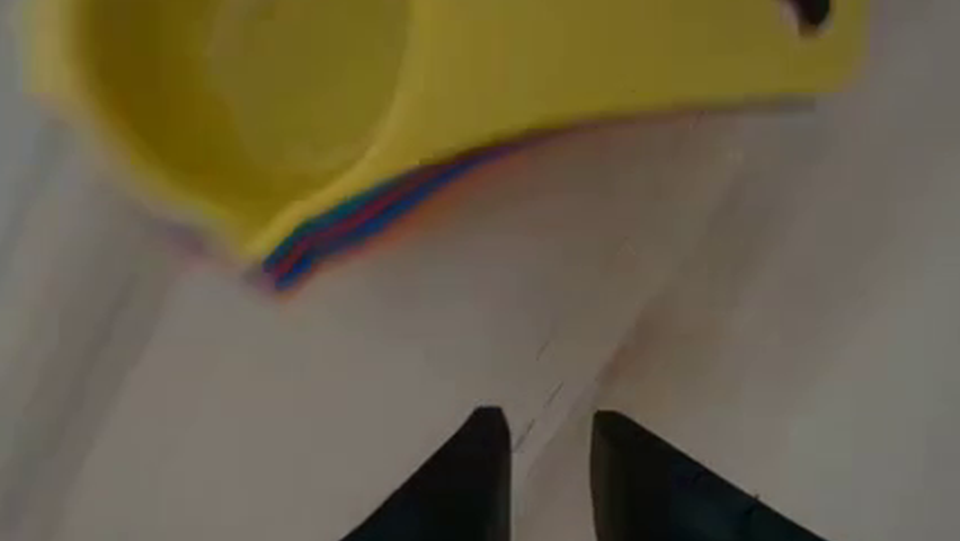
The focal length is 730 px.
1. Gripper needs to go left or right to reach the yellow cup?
The yellow cup lies to the gripper's left.
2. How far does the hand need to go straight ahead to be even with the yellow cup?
The axial distance from the jaws to the yellow cup is 0.054 m.
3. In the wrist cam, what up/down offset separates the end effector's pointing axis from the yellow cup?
The vertical component of the yellow cup's offset from the gripper axis, in the wrist image, is 0.057 m up.
